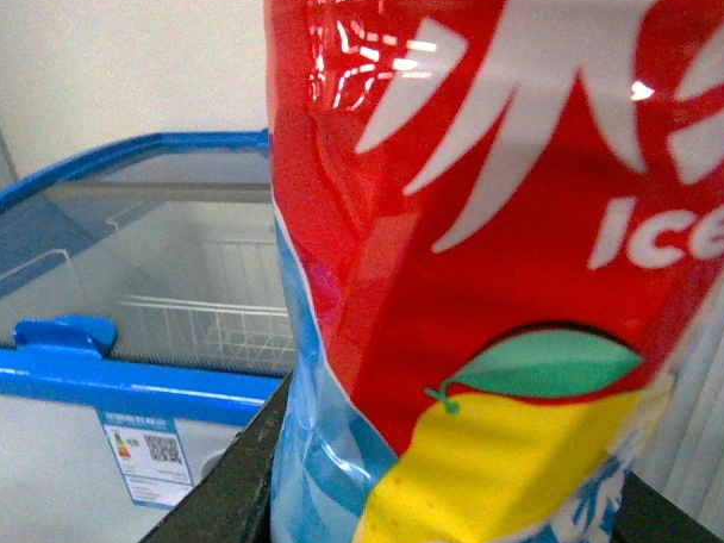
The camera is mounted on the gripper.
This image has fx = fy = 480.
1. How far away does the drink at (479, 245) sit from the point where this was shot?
~5.3cm
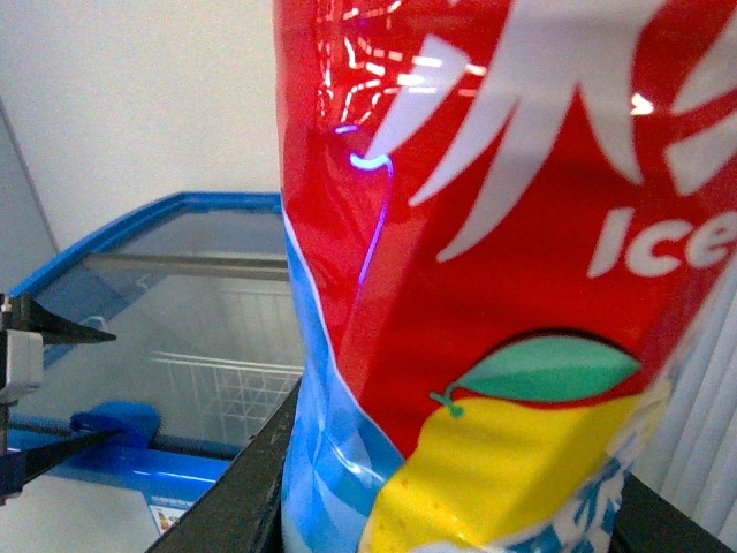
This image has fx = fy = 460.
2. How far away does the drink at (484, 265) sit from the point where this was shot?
~5.4cm
